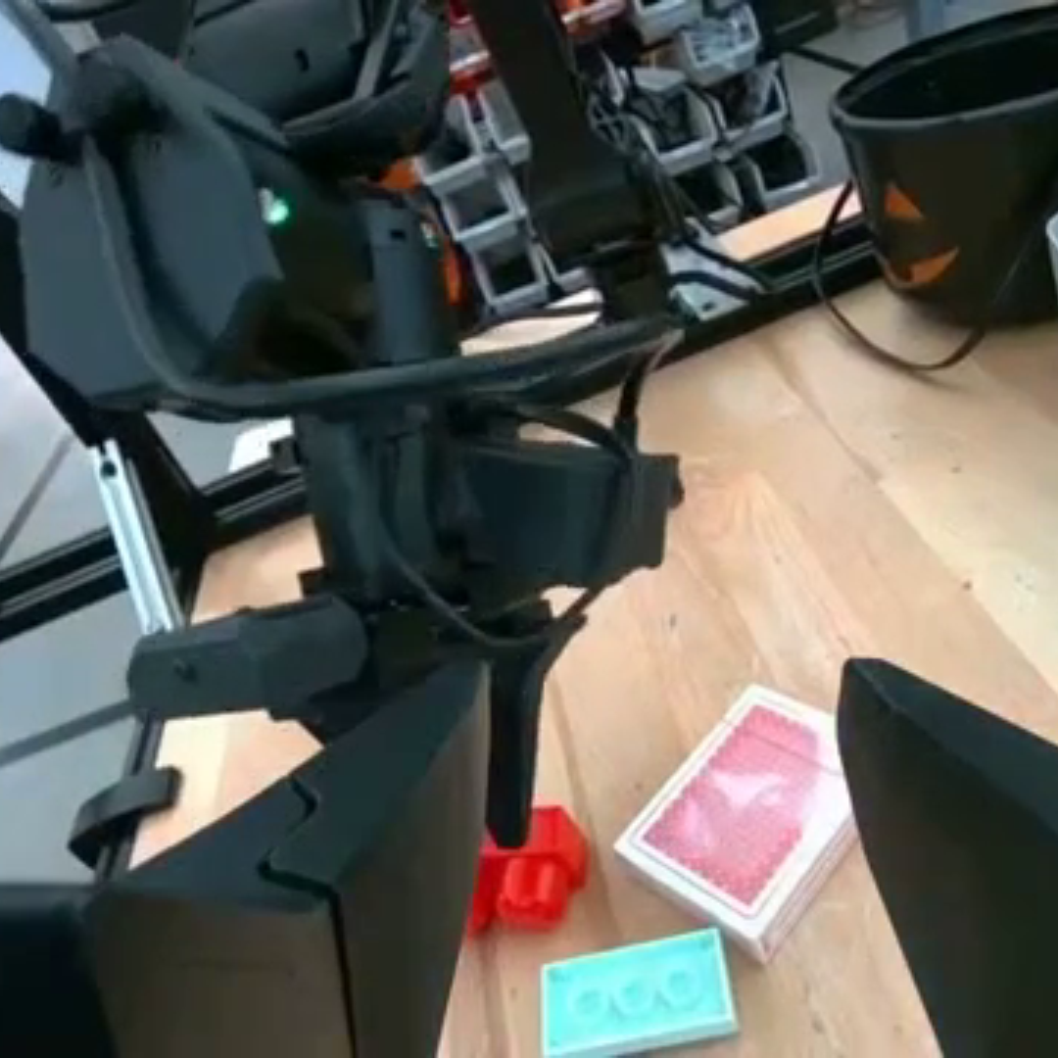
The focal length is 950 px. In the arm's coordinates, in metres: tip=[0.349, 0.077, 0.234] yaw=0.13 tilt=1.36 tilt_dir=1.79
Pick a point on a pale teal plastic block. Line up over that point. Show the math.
Pale teal plastic block: at (636, 997)
Where the gripper would land: below the picture
Gap right in the picture ~ -0.076 m
Gap up in the picture ~ 0.095 m
Picture right, in the arm's axes = (cos(yaw), sin(yaw)) = (cos(0.13), sin(0.13)) = (0.992, 0.130)
Picture up, in the arm's axes = (-sin(yaw), cos(yaw)) = (-0.130, 0.992)
Move = gap right * picture right + gap up * picture up = -0.076 * (0.992, 0.130) + 0.095 * (-0.130, 0.992) = (-0.088, 0.084) m
Target = tip + move = (0.349, 0.077) + (-0.088, 0.084) = (0.261, 0.161) m
Length of the move = sqrt((-0.088)**2 + 0.084**2) = 0.122 m
Lined up before moving (within 0.02 m)? 0.122 >= 0.02, so no
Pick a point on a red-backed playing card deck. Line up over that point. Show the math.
Red-backed playing card deck: at (739, 836)
Where the gripper would land: below the picture
Gap right in the picture ~ -0.032 m
Gap up in the picture ~ 0.141 m
Picture right, in the arm's axes = (cos(yaw), sin(yaw)) = (cos(0.13), sin(0.13)) = (0.992, 0.130)
Picture up, in the arm's axes = (-sin(yaw), cos(yaw)) = (-0.130, 0.992)
Move = gap right * picture right + gap up * picture up = -0.032 * (0.992, 0.130) + 0.141 * (-0.130, 0.992) = (-0.050, 0.136) m
Target = tip + move = (0.349, 0.077) + (-0.050, 0.136) = (0.299, 0.213) m
Length of the move = sqrt((-0.050)**2 + 0.136**2) = 0.145 m
Lined up before moving (within 0.02 m)? 0.145 >= 0.02, so no
